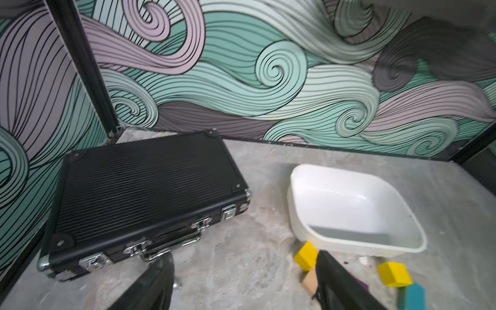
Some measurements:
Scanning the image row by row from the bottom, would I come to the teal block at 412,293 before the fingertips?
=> Yes.
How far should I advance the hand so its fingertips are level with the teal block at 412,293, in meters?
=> Looks like 0.105m.
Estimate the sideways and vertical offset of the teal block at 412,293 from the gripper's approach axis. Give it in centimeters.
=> Move 28.7cm right and 23.9cm down.
